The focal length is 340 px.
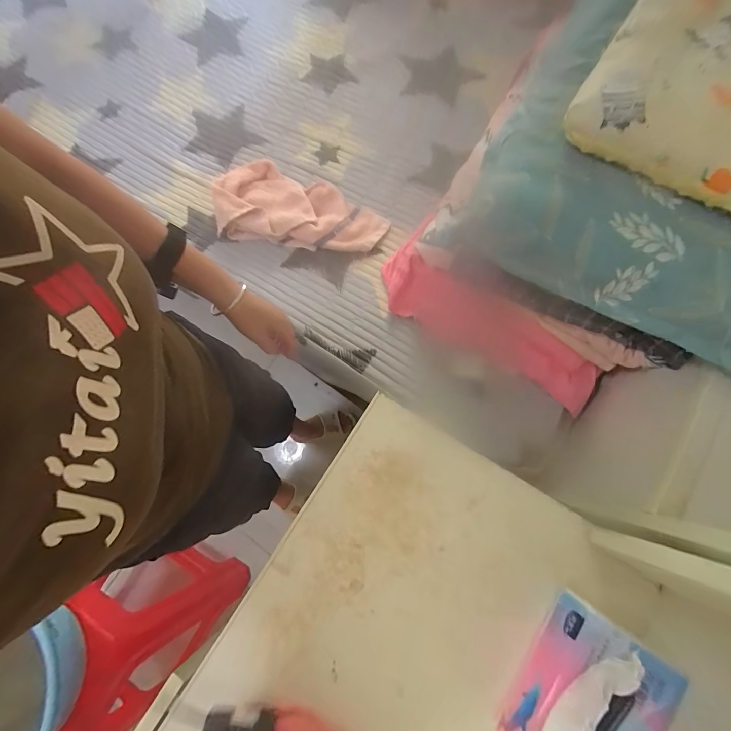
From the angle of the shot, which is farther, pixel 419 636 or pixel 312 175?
pixel 312 175

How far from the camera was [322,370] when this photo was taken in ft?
2.301

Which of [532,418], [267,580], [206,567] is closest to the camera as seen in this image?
[267,580]

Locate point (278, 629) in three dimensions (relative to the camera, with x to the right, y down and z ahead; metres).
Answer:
(-0.106, 0.319, 0.412)

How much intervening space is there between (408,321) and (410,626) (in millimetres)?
498

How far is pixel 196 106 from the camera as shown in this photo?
3.351ft

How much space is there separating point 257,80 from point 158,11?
20.82 inches

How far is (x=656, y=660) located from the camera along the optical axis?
1.029 feet

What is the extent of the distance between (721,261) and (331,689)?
0.655 metres

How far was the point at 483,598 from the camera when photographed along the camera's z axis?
15.04 inches

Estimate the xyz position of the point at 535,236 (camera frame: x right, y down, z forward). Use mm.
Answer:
(220, -167, 440)

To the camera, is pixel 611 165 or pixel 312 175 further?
pixel 312 175

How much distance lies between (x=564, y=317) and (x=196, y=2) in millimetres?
1656

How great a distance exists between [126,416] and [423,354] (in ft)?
1.794

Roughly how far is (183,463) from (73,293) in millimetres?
204

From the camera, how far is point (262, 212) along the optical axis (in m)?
0.766

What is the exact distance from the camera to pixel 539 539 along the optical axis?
38.7cm

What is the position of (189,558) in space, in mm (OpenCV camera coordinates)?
(-556, 610, 1076)

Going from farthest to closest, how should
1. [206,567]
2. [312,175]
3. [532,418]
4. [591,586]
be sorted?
[206,567] → [312,175] → [532,418] → [591,586]

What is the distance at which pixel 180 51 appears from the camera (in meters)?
1.118

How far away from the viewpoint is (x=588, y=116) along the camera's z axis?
0.421 m

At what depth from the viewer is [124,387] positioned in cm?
18.4

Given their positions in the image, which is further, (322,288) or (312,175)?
(312,175)
